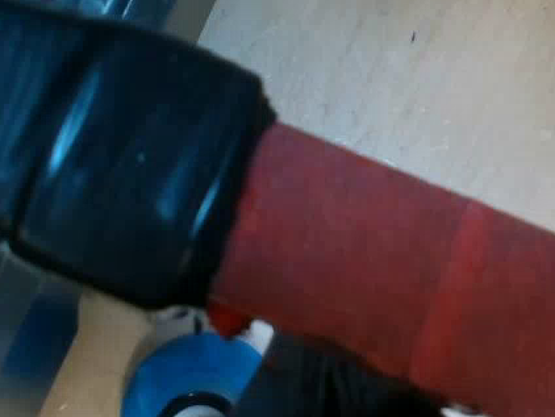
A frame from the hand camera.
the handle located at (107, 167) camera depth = 7.9 centimeters
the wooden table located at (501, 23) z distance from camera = 30.0 centimeters
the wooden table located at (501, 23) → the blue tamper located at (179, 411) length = 18.4 centimeters
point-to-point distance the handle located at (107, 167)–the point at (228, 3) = 22.3 centimeters
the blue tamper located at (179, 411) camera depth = 23.9 centimeters
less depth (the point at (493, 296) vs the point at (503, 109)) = the point at (493, 296)
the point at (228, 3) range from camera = 29.1 centimeters
